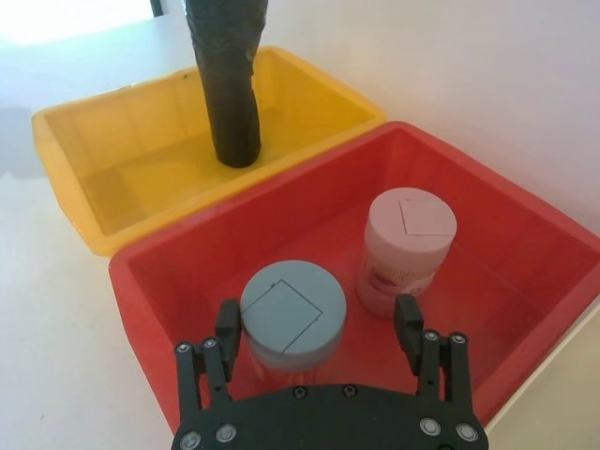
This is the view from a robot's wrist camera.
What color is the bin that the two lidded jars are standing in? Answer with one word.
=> Red
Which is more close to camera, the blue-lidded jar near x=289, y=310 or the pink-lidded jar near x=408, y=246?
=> Going with the blue-lidded jar.
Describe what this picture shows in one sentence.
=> A black gripper reaches over a red bin holding two jars, one with a blue-gray lid and one with a pink lid, beside a yellow bin with a dark cylindrical object in or above it.
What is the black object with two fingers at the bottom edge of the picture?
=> It is a gripper.
